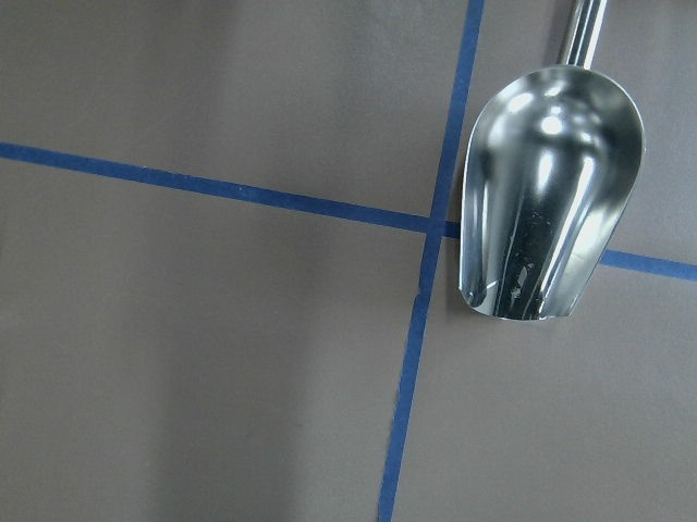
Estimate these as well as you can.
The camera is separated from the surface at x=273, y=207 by 31.8 cm.
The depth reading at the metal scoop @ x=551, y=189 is 28.9 cm.
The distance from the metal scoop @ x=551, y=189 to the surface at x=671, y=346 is 13.3 cm.
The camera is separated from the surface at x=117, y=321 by 31.7 cm.
